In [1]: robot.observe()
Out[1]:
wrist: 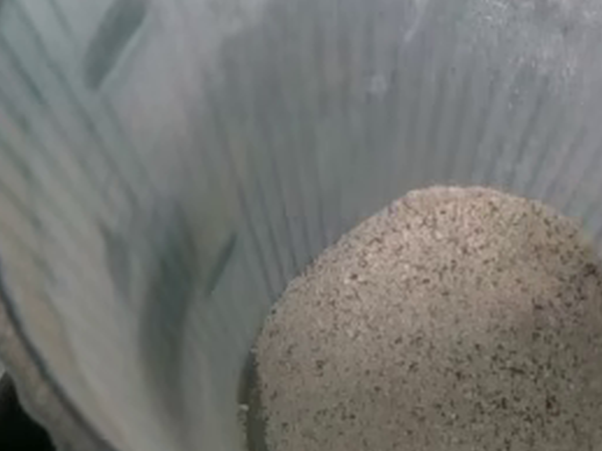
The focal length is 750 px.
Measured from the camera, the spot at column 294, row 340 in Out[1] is 0.155 m away.
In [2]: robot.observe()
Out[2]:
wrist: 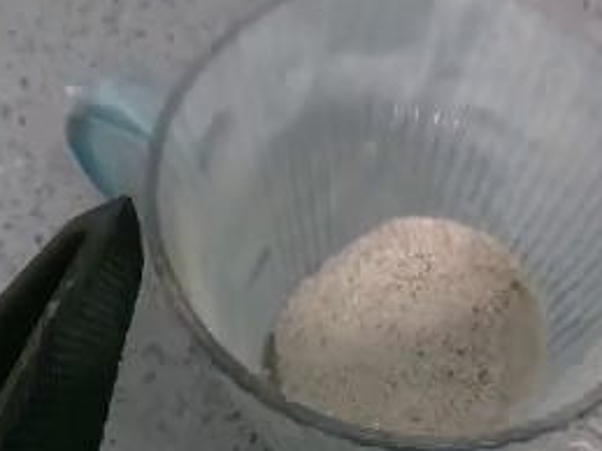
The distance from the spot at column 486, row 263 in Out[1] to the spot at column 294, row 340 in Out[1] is 0.044 m.
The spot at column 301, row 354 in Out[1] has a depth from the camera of 0.155 m.
